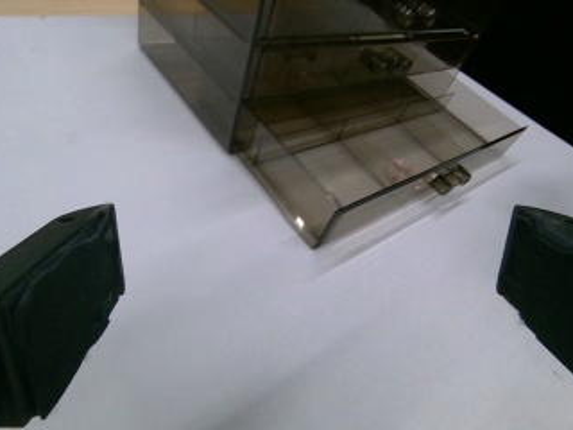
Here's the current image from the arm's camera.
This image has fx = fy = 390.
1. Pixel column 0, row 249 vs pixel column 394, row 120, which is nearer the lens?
Pixel column 0, row 249.
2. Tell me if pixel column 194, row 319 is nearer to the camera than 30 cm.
Yes.
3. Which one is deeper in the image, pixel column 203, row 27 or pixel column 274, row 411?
Pixel column 203, row 27.
